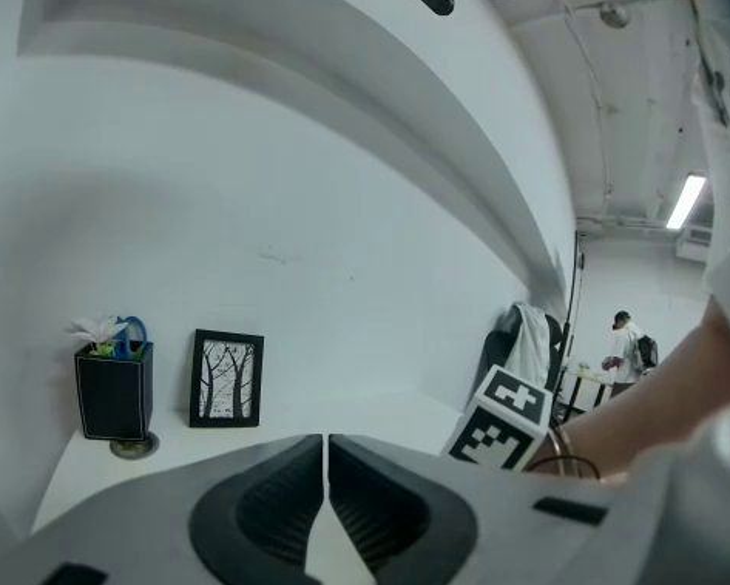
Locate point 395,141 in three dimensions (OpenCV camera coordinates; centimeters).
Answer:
(9.0, -38.9, 56.0)

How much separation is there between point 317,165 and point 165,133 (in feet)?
0.891

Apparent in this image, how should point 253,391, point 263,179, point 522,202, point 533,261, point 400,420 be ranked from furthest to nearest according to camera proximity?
1. point 533,261
2. point 522,202
3. point 400,420
4. point 263,179
5. point 253,391

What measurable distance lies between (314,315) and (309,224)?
175mm

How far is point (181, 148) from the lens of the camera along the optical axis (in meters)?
0.263

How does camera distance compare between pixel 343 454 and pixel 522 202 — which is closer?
pixel 343 454

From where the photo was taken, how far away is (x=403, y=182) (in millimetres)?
587

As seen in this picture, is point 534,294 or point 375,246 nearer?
point 375,246

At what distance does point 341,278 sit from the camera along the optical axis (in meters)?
0.479

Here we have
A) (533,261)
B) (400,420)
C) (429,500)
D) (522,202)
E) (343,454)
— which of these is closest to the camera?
(429,500)

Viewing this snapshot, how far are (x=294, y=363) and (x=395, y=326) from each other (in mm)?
289

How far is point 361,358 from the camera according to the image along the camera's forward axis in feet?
1.755

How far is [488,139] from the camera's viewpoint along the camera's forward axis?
560 millimetres

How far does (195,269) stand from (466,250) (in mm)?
827

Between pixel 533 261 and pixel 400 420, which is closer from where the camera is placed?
pixel 400 420

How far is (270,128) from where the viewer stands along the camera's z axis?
355 mm

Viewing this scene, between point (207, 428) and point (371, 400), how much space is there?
384 millimetres

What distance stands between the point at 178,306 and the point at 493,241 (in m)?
1.134

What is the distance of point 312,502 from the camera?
77 millimetres

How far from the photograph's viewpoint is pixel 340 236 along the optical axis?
47.0 cm

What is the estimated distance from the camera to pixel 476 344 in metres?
0.979

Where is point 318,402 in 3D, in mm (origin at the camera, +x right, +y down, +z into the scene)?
(-95, 238, 463)

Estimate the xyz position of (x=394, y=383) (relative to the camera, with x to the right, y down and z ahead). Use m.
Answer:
(0.088, 0.253, 0.629)
